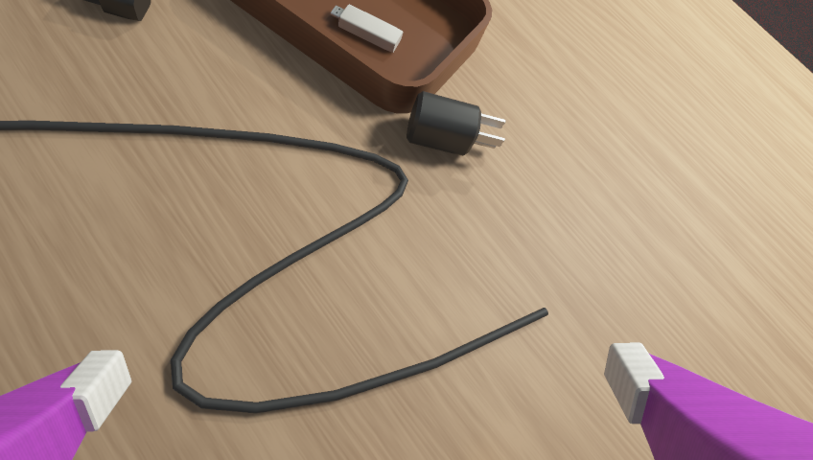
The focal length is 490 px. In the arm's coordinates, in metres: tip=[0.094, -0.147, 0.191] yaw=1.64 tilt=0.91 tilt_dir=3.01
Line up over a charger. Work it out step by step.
Charger: pixel (450, 125)
Going straight down, the gripper lands at: (325, 407)
Error right in the image: about 0.056 m
Error up in the image: about 0.139 m
Image right, in the arm's axes = (cos(yaw), sin(yaw)) = (cos(1.64), sin(1.64)) = (-0.069, 0.998)
Image up, in the arm's axes = (-sin(yaw), cos(yaw)) = (-0.998, -0.069)
Move = error right * image right + error up * image up = 0.056 * (-0.069, 0.998) + 0.139 * (-0.998, -0.069) = (-0.143, 0.046) m
New position = tip + move = (0.094, -0.147) + (-0.143, 0.046) = (-0.049, -0.101) m
Length of the move = sqrt((-0.143)^2 + 0.046^2) = 0.150 m
Lined up to begin with (within 0.02 m)? 0.150 >= 0.02, so no
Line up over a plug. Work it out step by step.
Plug: pixel (367, 27)
Going straight down, the gripper lands at: (325, 407)
Error right in the image: about 0.013 m
Error up in the image: about 0.214 m
Image right, in the arm's axes = (cos(yaw), sin(yaw)) = (cos(1.64), sin(1.64)) = (-0.069, 0.998)
Image up, in the arm's axes = (-sin(yaw), cos(yaw)) = (-0.998, -0.069)
Move = error right * image right + error up * image up = 0.013 * (-0.069, 0.998) + 0.214 * (-0.998, -0.069) = (-0.214, -0.002) m
New position = tip + move = (0.094, -0.147) + (-0.214, -0.002) = (-0.120, -0.149) m
Length of the move = sqrt((-0.214)^2 + (-0.002)^2) = 0.214 m
Lined up to begin with (within 0.02 m)? 0.214 >= 0.02, so no
